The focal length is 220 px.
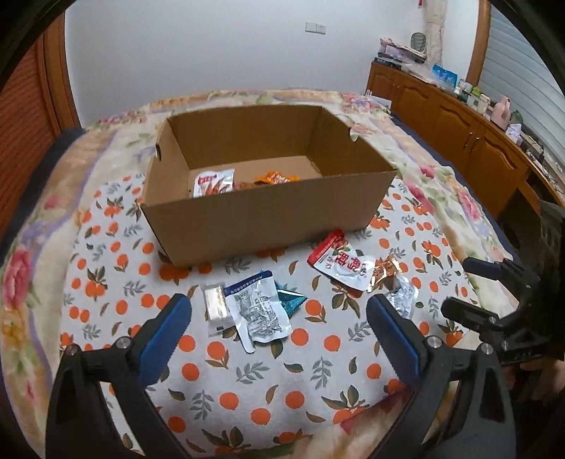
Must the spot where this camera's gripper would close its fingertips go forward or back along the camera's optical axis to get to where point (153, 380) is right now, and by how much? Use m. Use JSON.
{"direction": "back", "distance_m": 0.068}

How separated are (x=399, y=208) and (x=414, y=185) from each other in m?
0.17

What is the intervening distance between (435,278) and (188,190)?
0.47 metres

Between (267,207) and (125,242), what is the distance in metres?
0.25

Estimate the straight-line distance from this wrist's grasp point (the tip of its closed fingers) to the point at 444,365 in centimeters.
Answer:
10.0

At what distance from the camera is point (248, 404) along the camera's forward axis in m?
0.18

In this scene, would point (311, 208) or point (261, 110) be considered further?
point (261, 110)

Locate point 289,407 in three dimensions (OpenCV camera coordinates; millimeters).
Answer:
(9, 187, 180)

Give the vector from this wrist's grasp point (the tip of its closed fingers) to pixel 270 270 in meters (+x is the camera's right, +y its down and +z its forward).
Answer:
(-0.013, 0.013, 0.159)

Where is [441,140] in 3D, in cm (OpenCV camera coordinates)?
(108.4, -63.6, 106.2)

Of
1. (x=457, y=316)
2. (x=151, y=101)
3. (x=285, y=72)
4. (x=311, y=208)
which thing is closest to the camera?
(x=457, y=316)

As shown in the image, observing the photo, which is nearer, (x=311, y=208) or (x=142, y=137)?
(x=311, y=208)

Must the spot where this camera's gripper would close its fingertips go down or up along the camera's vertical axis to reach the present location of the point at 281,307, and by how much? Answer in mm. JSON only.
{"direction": "down", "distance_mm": 47}

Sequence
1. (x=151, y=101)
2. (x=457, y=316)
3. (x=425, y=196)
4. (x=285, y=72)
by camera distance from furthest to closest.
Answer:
(x=285, y=72) > (x=151, y=101) > (x=425, y=196) > (x=457, y=316)

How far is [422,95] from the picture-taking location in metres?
1.06

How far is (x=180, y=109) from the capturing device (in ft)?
2.31

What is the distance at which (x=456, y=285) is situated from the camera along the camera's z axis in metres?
0.29

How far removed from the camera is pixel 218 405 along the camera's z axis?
0.569 feet

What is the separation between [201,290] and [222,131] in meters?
0.29

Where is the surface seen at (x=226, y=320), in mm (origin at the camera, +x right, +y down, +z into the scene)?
(-62, 98, 231)

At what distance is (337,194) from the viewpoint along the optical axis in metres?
0.25

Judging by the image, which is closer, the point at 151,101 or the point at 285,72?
the point at 151,101

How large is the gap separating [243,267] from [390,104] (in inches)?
73.63

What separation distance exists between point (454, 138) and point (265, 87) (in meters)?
1.47

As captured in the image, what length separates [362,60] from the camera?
4.550 feet

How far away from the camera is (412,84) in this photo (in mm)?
1104

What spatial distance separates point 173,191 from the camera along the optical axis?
282 millimetres
